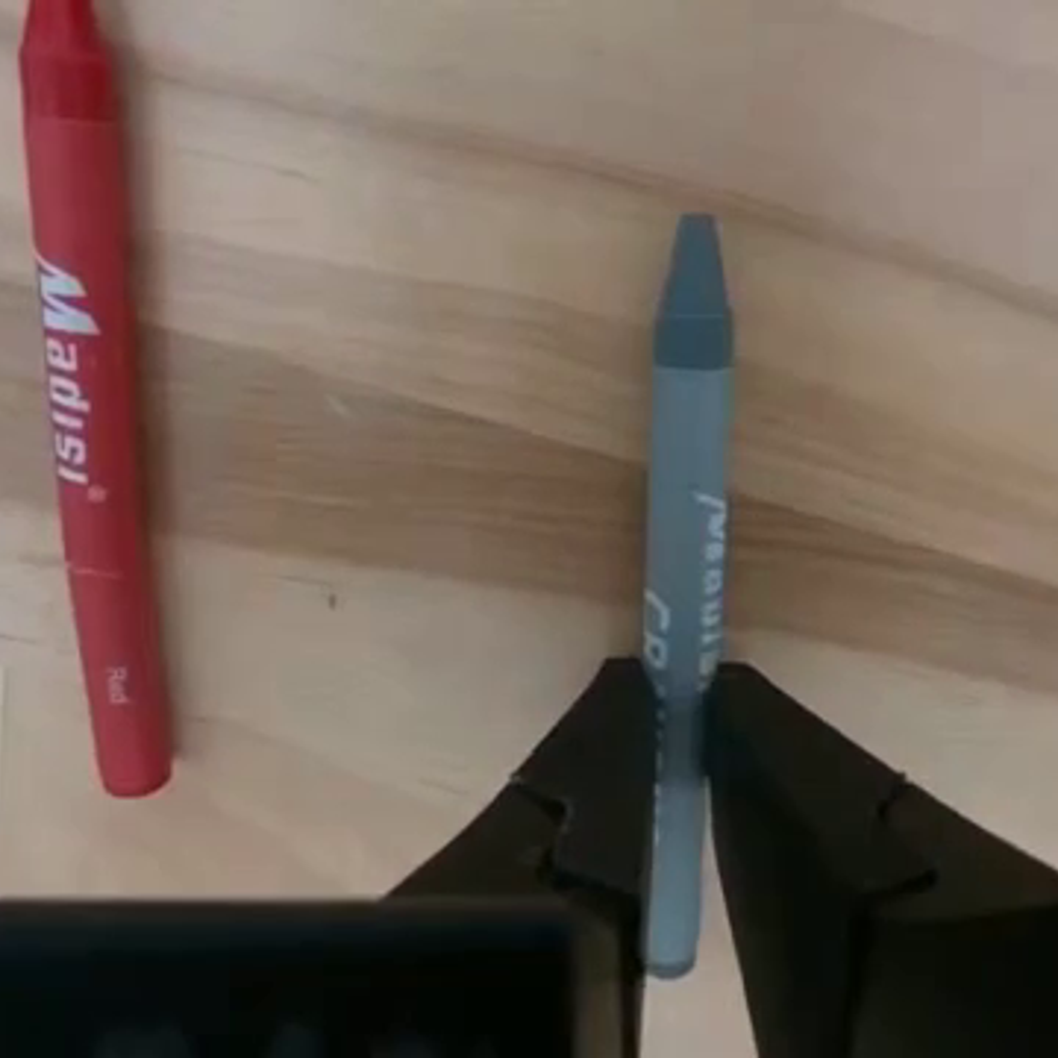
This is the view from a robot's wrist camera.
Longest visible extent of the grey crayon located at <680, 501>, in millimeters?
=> 82
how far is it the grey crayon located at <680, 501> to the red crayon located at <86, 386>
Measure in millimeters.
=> 60
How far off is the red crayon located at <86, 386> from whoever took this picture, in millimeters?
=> 94
